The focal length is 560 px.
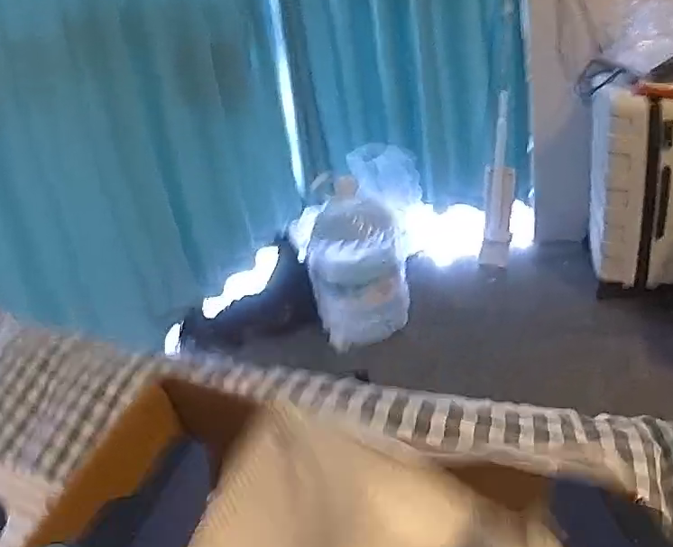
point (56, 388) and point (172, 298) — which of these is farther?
point (172, 298)

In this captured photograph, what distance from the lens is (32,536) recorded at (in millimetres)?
189

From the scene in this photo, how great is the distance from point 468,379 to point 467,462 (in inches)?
49.93

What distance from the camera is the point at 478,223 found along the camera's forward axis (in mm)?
1988

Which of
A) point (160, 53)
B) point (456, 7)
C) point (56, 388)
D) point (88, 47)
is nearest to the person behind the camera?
point (56, 388)

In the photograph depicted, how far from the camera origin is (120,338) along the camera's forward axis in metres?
1.410

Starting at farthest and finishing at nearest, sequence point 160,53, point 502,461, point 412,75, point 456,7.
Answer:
point 412,75 → point 456,7 → point 160,53 → point 502,461

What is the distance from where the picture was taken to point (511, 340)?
1.513 m

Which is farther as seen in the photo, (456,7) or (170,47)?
(456,7)

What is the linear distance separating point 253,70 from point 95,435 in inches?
66.81

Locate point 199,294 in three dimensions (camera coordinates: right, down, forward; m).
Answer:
(-0.428, 0.064, 1.709)

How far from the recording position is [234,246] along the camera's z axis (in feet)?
6.103

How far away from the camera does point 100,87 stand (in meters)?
1.276

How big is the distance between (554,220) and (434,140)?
0.528m

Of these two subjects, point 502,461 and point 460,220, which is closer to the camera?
point 502,461

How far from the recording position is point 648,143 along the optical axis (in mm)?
1277

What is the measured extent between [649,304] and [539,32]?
3.119 ft

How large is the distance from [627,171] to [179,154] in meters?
1.268

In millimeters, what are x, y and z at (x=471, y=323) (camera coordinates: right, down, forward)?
(396, 147, 1606)

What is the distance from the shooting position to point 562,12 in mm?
1566

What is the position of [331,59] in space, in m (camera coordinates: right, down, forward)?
(-0.028, -0.798, 1.974)

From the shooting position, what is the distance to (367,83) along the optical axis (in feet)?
6.534

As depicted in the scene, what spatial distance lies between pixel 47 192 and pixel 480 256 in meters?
1.382
